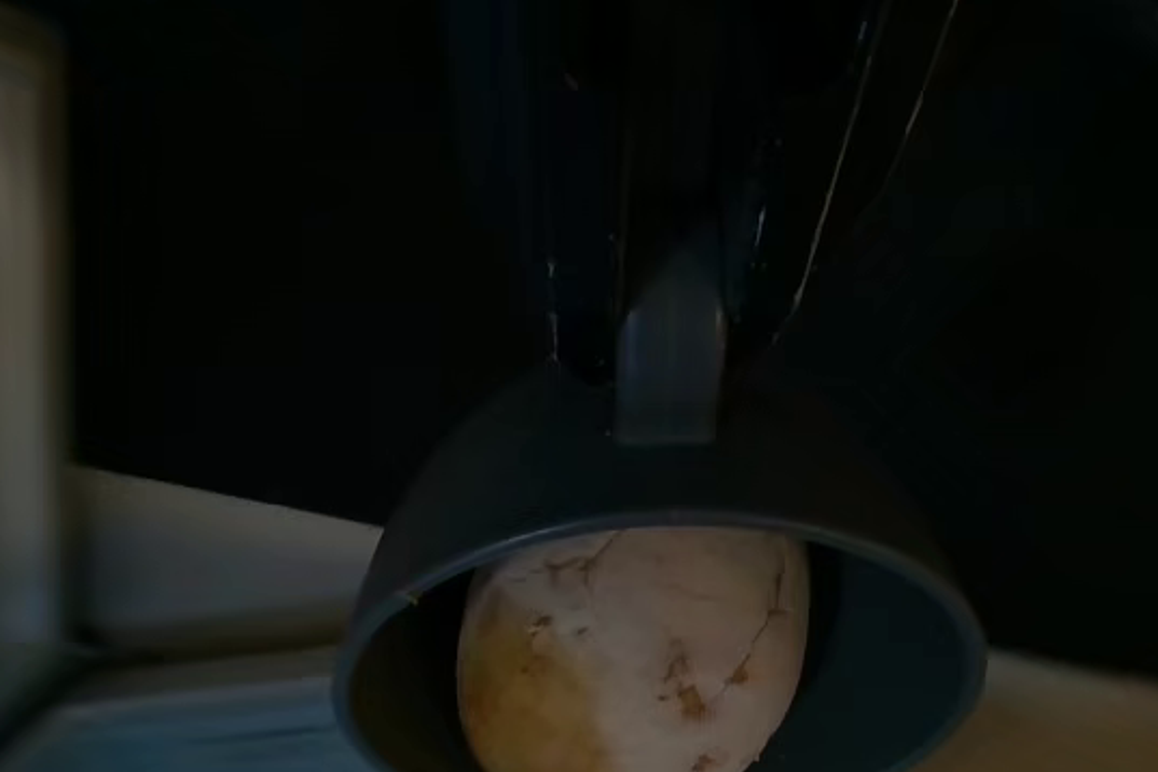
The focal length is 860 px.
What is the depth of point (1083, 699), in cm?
81.7
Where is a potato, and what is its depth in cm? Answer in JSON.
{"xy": [632, 658], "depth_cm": 11.2}
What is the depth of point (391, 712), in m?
0.131
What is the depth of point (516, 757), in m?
0.124
